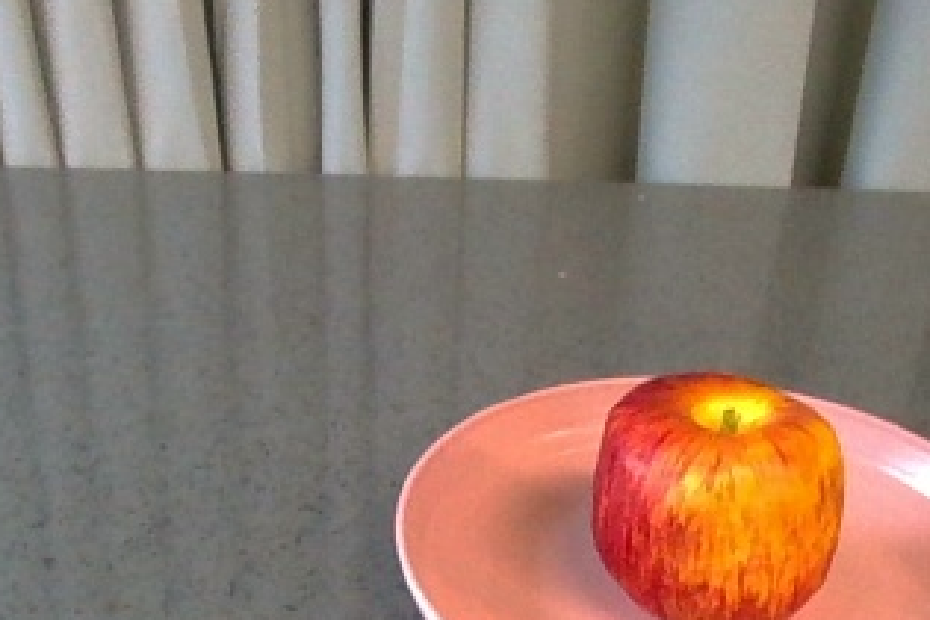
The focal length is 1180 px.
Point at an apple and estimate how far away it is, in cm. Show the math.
Pixel: (715, 470)
Edge pixels: (596, 479), (838, 531)
Size in pixels = sqrt((838 - 596)^2 + (531 - 479)^2) = 248 px
Physical size ≈ 6.6 cm
Distance from the camera = focal length * physical size / size in pixels = 1180 * 6.6 / 248 = 31.4 cm
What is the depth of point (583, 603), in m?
0.353
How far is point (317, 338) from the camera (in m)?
0.529
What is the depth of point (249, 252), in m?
0.618
